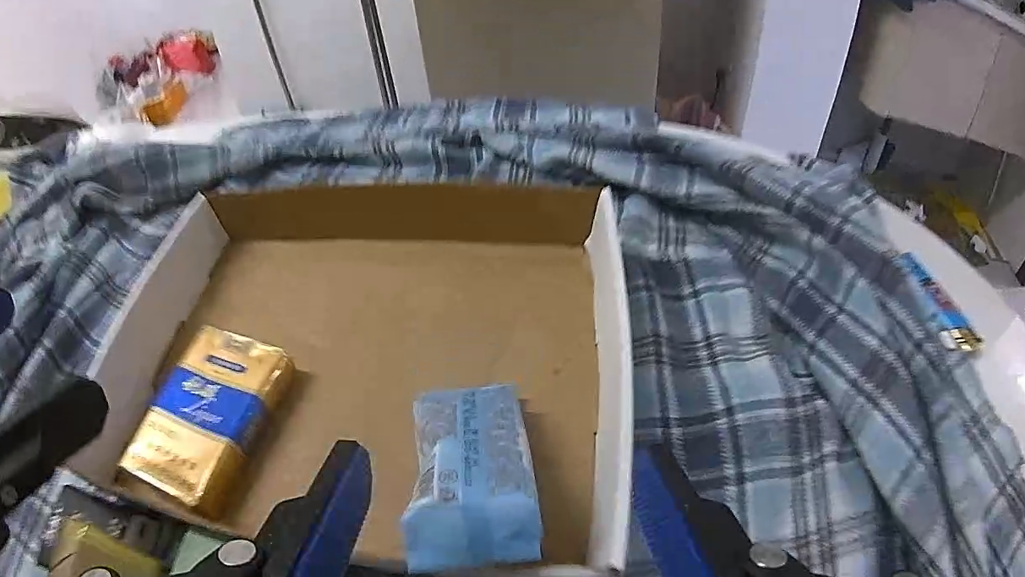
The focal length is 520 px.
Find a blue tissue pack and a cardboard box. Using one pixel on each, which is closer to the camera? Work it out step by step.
Blue tissue pack: at (472, 513), depth: about 14.5 cm
Cardboard box: at (393, 292), depth: about 26.8 cm
Compare the depths: 14.5 < 26.8
Closer to the camera: blue tissue pack
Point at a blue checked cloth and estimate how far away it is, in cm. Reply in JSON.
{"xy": [796, 380], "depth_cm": 21.2}
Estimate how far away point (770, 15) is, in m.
0.90
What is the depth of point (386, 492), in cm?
20.1
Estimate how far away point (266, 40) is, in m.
1.49
